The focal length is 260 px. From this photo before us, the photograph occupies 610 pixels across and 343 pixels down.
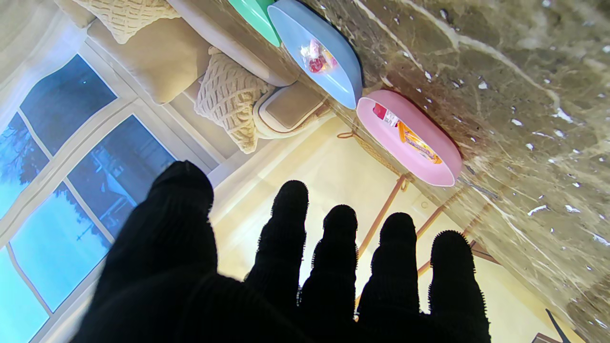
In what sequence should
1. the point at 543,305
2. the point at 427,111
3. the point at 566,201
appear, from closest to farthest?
the point at 566,201
the point at 427,111
the point at 543,305

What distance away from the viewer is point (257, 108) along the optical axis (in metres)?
0.606

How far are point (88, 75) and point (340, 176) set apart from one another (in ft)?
2.162

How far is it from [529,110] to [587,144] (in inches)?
1.20

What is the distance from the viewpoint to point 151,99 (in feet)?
2.008

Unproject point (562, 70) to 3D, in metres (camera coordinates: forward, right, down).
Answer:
(0.110, 0.110, -0.045)

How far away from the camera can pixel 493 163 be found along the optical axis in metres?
0.215

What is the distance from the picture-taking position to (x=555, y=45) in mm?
104

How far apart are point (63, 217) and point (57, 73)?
0.361 m

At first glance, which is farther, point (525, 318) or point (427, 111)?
point (525, 318)

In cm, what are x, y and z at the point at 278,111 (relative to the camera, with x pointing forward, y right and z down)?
(60.8, -7.1, -15.1)

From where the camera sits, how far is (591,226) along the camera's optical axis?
0.179 meters

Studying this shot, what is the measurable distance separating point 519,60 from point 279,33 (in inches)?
9.97

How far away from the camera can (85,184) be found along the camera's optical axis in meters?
0.566

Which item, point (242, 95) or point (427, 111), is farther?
point (242, 95)

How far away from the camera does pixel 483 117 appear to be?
17.8 cm

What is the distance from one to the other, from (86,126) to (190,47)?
0.310m

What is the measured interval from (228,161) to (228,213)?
11.4cm

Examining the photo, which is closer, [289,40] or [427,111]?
[427,111]

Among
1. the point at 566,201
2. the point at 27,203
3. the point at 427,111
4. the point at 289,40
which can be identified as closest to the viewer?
the point at 566,201

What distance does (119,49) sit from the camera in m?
0.663

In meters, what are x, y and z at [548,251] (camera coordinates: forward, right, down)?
(0.270, 0.253, 0.080)

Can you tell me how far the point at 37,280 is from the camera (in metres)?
0.534
